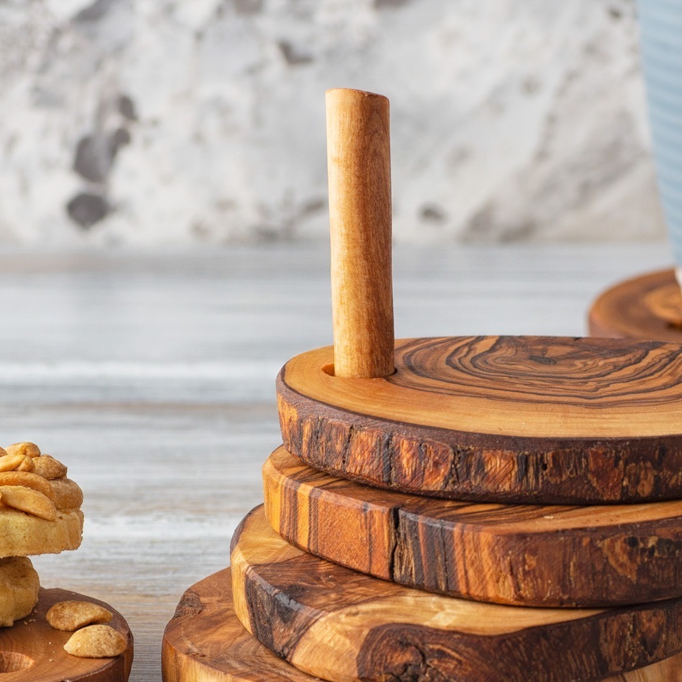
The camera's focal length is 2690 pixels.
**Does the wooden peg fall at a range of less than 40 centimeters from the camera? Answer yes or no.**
No.

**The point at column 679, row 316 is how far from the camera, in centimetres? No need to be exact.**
73

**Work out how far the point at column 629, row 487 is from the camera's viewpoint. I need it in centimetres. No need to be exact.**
49

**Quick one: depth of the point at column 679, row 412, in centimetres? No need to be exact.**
50

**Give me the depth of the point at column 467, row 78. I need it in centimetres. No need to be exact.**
91

